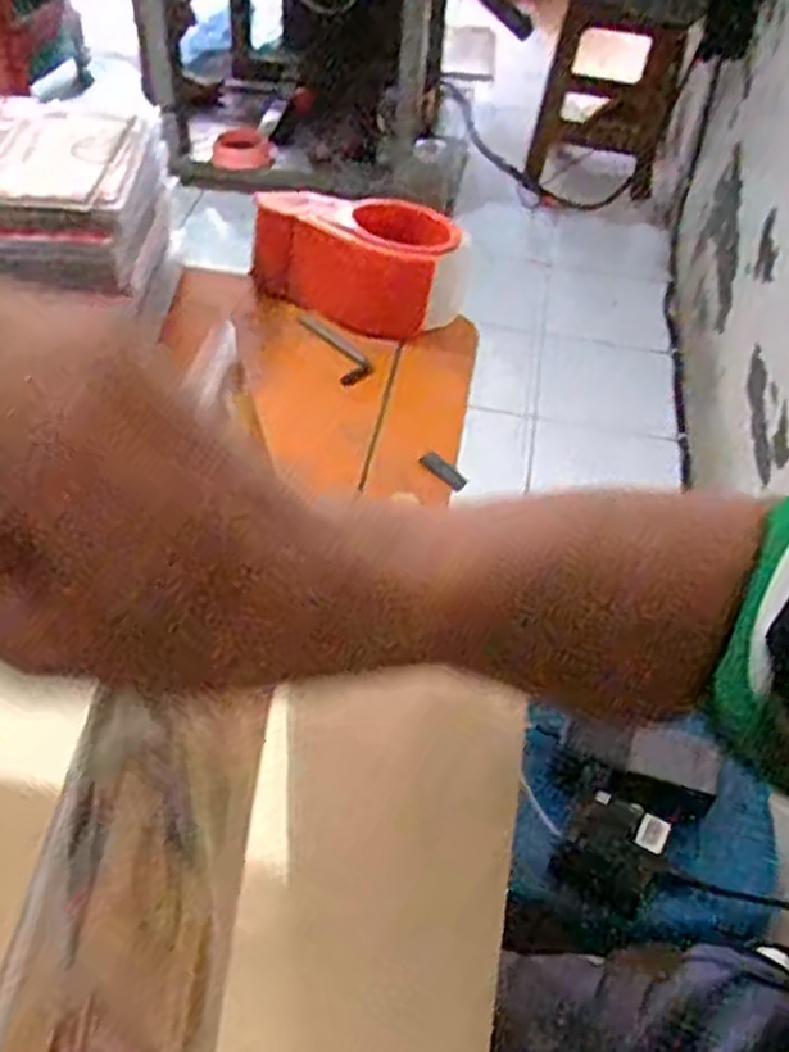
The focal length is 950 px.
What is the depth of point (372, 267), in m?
0.60
